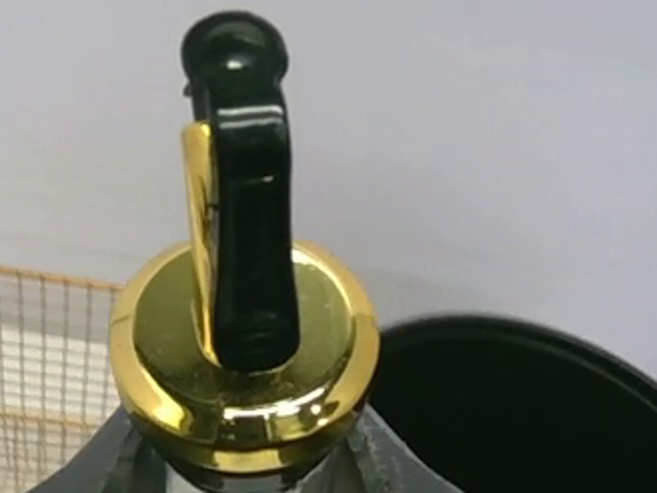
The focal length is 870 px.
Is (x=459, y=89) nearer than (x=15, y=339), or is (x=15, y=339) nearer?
(x=459, y=89)

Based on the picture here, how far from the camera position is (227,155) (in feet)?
0.288

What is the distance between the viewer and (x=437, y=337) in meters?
0.472

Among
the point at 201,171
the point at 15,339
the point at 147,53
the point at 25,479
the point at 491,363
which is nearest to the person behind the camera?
the point at 201,171

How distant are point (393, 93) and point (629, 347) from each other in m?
0.322

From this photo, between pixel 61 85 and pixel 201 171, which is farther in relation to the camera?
pixel 61 85

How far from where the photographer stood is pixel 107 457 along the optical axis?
0.108 meters

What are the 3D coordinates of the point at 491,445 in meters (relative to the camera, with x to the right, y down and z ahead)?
(0.098, 0.121, 0.524)

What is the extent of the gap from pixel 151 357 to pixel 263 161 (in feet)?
0.117

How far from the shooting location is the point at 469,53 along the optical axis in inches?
22.64

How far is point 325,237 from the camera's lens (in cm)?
68.1

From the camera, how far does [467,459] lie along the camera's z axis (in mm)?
532

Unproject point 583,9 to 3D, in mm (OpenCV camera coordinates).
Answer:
(154, -144, 554)

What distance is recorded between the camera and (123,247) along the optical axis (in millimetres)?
696

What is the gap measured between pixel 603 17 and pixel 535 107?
7.0 cm

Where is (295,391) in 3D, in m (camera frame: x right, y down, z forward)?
(-0.004, 0.019, 0.110)

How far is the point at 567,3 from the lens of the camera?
0.552 metres

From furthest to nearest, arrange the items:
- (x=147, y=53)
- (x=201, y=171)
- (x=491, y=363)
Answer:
(x=147, y=53)
(x=491, y=363)
(x=201, y=171)

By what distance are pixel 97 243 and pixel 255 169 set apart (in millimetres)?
632

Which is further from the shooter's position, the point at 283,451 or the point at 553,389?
the point at 553,389

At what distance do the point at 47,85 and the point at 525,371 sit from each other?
373 mm

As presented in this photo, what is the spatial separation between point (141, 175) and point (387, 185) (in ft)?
0.604

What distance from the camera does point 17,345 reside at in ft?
2.378
